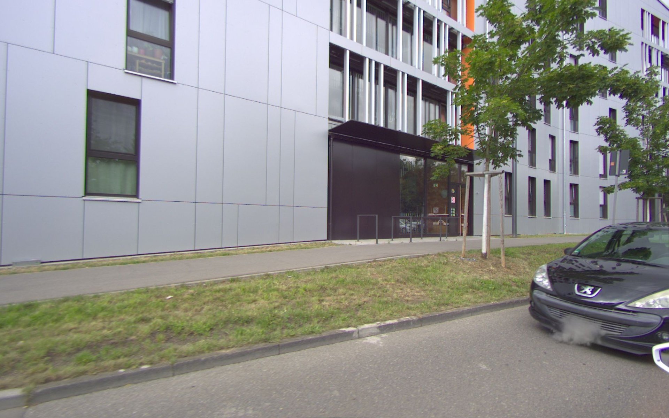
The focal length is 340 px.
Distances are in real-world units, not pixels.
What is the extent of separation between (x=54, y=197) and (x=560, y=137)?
1031 inches

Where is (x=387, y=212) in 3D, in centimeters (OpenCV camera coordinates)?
(194, 4, 1312)

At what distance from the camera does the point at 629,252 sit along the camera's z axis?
548 centimetres

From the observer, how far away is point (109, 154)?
25.4 ft

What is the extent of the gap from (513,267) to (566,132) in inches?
798

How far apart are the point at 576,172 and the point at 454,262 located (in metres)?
21.5

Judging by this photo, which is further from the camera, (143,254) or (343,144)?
(343,144)

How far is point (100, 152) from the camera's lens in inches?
301

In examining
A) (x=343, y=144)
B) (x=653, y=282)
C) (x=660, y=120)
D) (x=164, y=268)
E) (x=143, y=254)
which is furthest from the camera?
(x=660, y=120)

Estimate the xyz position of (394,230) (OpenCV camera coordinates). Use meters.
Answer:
(2.22, 0.72, 13.35)

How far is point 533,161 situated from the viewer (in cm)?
2056

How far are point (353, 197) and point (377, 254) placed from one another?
4617 mm

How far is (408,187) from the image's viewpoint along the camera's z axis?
1992cm

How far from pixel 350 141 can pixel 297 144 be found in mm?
2212

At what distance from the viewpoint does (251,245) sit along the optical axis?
374 inches

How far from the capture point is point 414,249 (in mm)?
8593

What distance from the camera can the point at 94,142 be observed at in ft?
25.0

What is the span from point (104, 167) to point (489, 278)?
8.61 metres

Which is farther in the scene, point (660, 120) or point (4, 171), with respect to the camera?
point (660, 120)

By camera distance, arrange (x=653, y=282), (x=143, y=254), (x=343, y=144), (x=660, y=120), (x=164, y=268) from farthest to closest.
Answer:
(x=660, y=120)
(x=343, y=144)
(x=143, y=254)
(x=164, y=268)
(x=653, y=282)

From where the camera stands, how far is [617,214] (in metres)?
25.8

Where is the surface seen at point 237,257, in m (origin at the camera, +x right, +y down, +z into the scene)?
(-2.19, 0.97, 7.54)
